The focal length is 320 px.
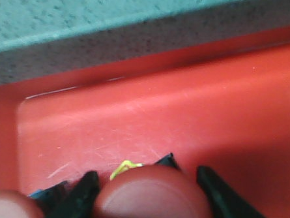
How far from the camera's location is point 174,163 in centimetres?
19.9

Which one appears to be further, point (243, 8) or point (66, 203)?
point (243, 8)

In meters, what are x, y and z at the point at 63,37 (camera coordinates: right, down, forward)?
(-0.035, -0.030, 0.137)

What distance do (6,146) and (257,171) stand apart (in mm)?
166

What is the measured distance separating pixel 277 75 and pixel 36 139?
0.17 m

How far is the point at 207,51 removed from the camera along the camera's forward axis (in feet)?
0.69

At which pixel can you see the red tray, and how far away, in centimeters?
(251, 107), 20.8 centimeters

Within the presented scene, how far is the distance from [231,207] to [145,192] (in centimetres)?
2.3

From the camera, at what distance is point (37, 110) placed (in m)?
0.23

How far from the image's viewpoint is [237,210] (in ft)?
0.27

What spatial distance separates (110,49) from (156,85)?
6.8cm

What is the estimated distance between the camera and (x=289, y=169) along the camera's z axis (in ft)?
0.65

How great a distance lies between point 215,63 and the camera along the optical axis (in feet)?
0.71

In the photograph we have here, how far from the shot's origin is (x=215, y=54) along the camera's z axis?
215 mm

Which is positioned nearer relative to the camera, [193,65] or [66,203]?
[66,203]

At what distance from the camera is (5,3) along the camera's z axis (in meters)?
0.14

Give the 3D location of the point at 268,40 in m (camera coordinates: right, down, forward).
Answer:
(0.079, -0.044, 0.206)

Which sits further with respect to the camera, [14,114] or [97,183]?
[14,114]
